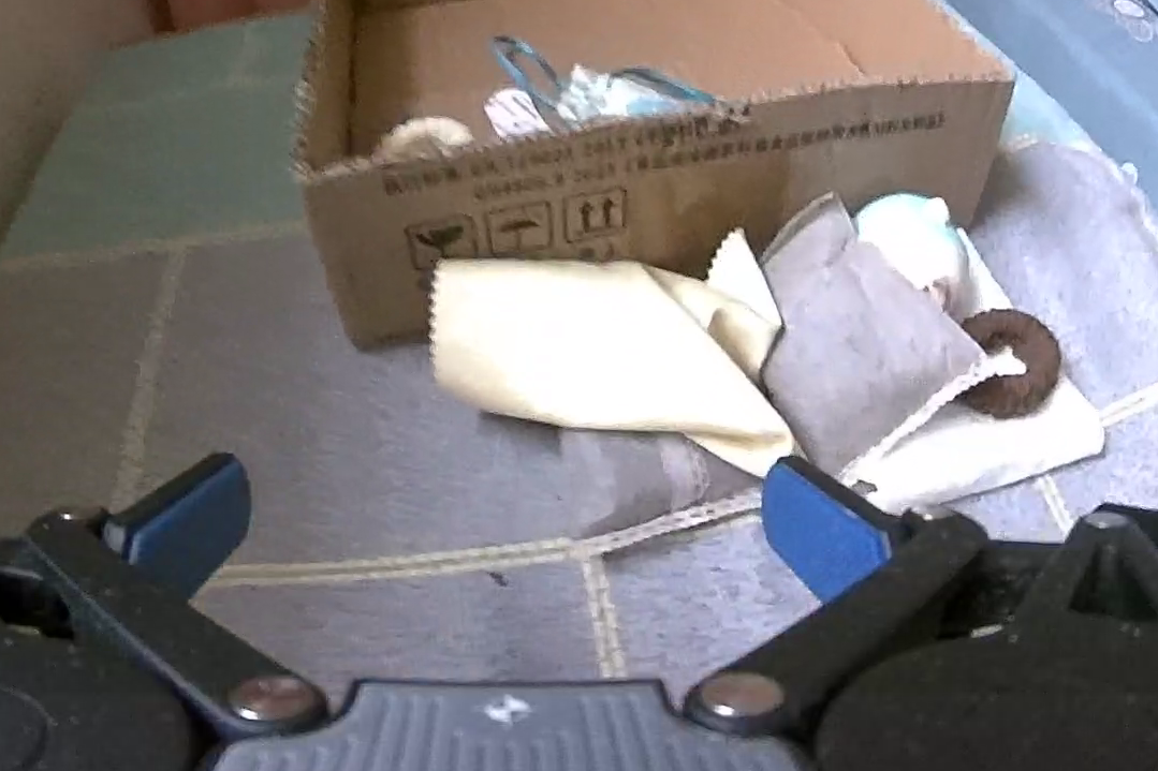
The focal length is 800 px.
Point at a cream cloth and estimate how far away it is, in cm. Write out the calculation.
Position in the image: (636, 349)
Endpoints: (440, 384), (769, 352)
Apparent size = sqrt((769 - 440)^2 + (384 - 352)^2) = 331 px
Real size: about 10.0 cm
Depth = focal length * real size / apparent size = 800 * 10.0 / 331 = 24.2 cm
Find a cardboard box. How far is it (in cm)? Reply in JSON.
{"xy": [888, 125], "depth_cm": 24.7}
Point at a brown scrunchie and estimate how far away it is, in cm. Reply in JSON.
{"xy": [1007, 397], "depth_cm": 21.8}
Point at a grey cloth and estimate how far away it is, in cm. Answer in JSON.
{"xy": [864, 354], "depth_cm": 22.4}
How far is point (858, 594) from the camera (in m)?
0.076
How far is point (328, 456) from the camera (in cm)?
24.9
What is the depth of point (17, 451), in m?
0.252
